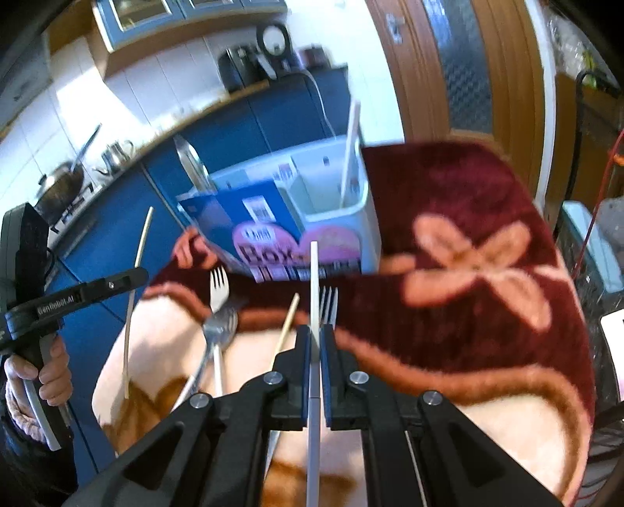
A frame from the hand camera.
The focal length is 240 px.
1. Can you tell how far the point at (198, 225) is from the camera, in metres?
Approx. 0.228 metres.
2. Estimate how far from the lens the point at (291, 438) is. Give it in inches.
Approx. 5.5 inches.
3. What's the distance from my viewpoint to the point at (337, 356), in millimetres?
Approx. 93 millimetres.
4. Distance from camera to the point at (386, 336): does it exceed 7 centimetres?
Yes.
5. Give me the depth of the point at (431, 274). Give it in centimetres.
Approx. 19.3 centimetres.
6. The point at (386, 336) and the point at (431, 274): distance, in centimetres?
Approx. 7.1 centimetres.
